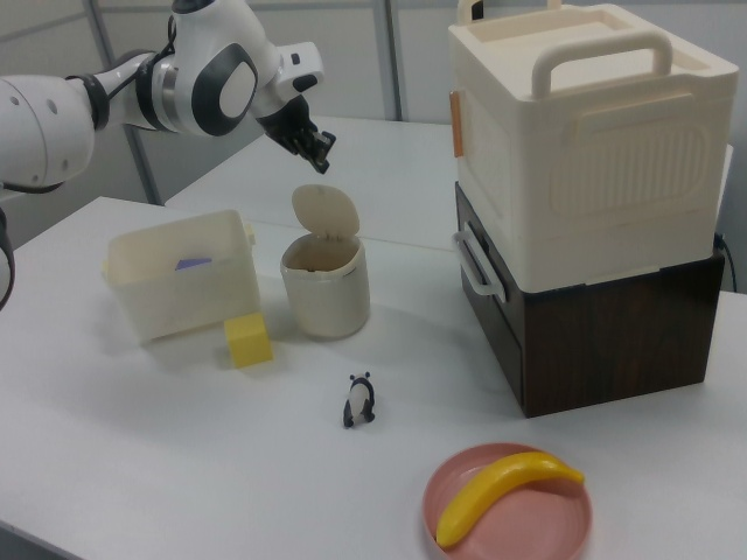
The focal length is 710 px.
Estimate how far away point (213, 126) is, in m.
0.85
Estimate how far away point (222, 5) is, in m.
0.83
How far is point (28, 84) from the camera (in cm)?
65.1
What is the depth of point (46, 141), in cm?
65.0
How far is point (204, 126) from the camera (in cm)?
84.8
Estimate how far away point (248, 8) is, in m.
0.87
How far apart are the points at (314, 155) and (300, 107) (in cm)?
10.5
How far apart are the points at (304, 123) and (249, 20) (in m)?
0.18
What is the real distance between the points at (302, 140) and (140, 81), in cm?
26.1
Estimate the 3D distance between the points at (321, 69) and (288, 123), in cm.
9.3
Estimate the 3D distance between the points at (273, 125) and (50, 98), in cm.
37.7
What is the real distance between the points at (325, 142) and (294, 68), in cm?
12.8
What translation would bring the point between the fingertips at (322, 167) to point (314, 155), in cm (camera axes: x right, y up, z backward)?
-0.9, 1.0, 5.1
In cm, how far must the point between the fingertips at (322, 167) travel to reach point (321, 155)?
7.6
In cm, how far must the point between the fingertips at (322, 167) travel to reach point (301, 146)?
8.8
